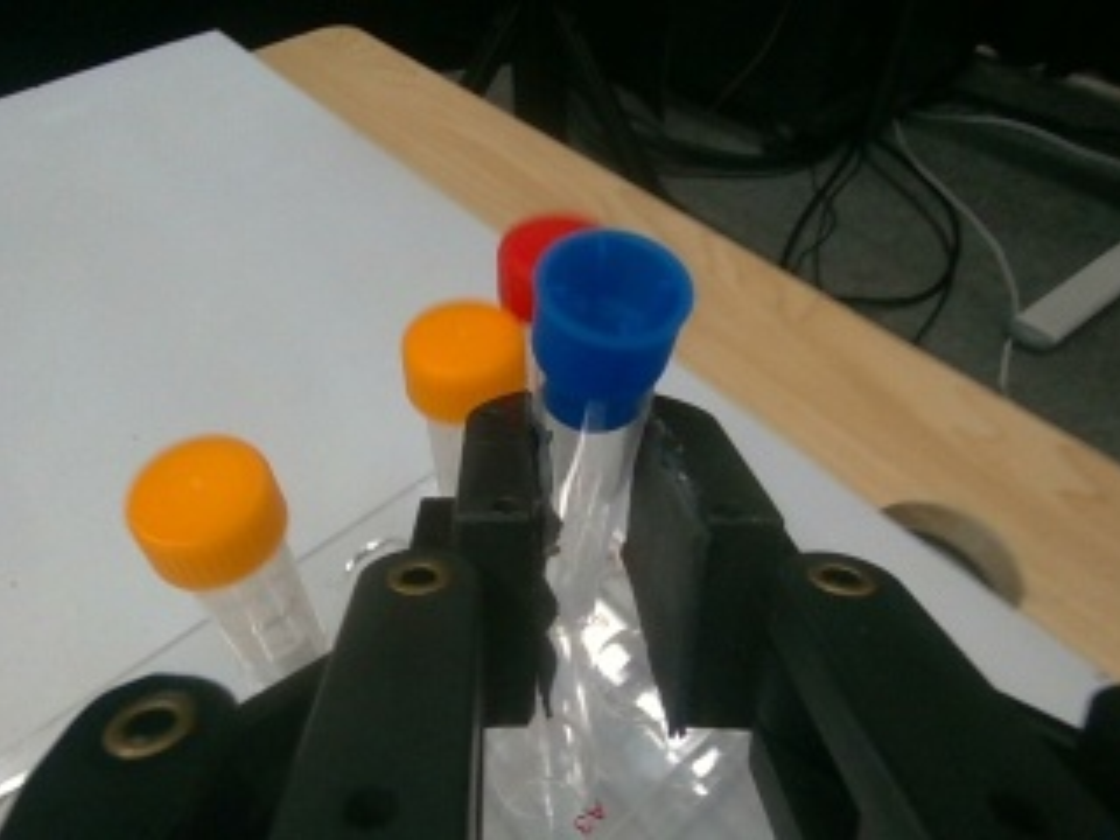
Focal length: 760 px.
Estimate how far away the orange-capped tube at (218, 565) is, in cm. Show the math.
Real size ≈ 1.7 cm
Endpoints: (175, 587), (285, 532)
Size in pixels = √((285 - 175)² + (587 - 532)²) = 123 px
Distance from the camera = focal length × real size / size in pixels = 760 × 1.7 / 123 = 10.5 cm
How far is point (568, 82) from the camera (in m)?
1.46
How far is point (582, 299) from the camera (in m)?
0.07
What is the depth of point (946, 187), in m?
1.46
